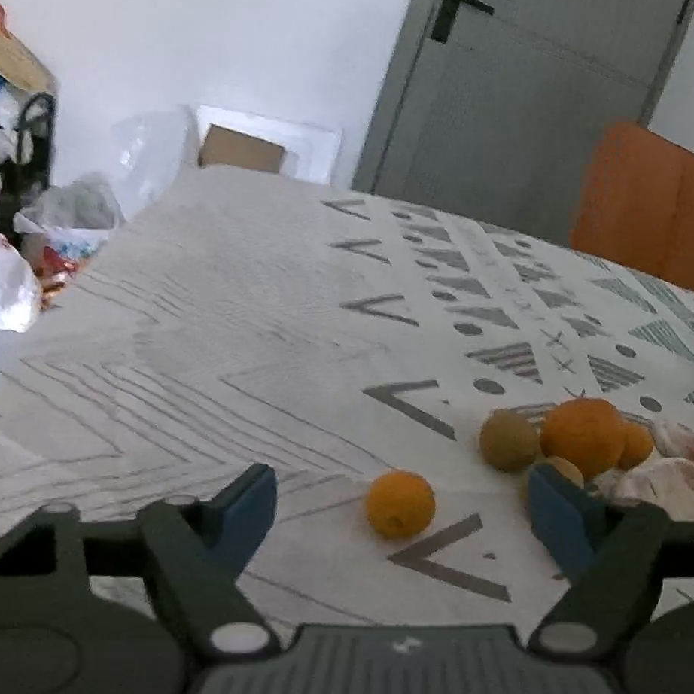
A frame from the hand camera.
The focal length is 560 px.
Prompt: Rebuilding this photo as paper cutout layers, should the worktop @ (231, 321) be placed in front of the grey door @ (555, 13)?
Response: yes

Prompt: If I drag the grey door @ (555, 13) straight away from the worktop @ (231, 321), which way does it move in the image, right or left?
Response: right

Prompt: Suppose a tracker confused the two and placed the small kumquat @ (400, 503) at the worktop @ (231, 321)'s location. In the image, is its error toward the right or left?
Response: left

Prompt: If the grey door @ (555, 13) were in the middle of the frame, which direction, left or right, would the camera turn to put the small kumquat @ (400, 503) there instead?
Response: left

Prompt: Sorting objects by depth in ascending order, with depth measured from the camera, which comes first, the worktop @ (231, 321) or the grey door @ (555, 13)?
Response: the worktop

